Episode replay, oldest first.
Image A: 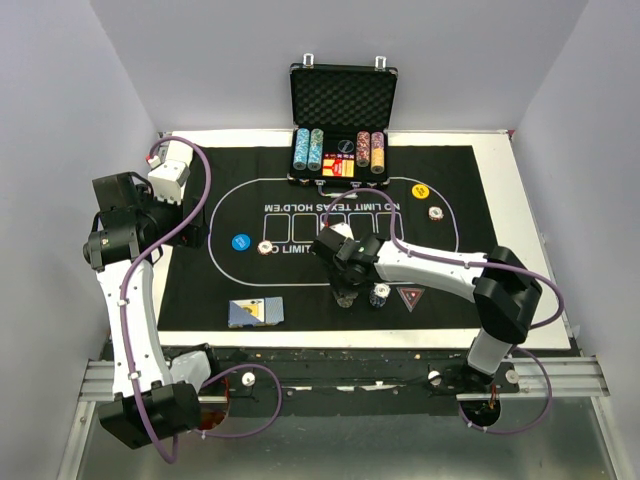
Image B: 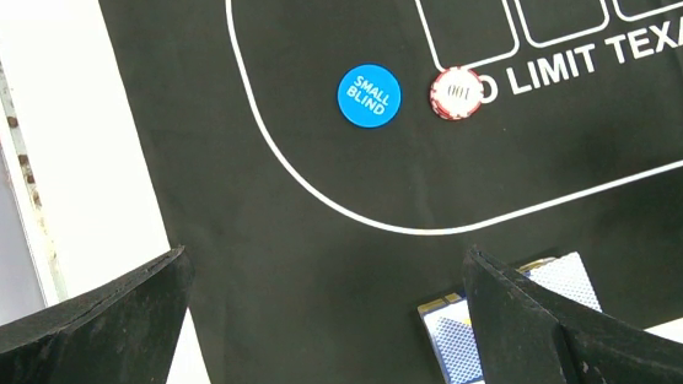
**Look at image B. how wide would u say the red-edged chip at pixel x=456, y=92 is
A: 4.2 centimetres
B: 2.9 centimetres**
A

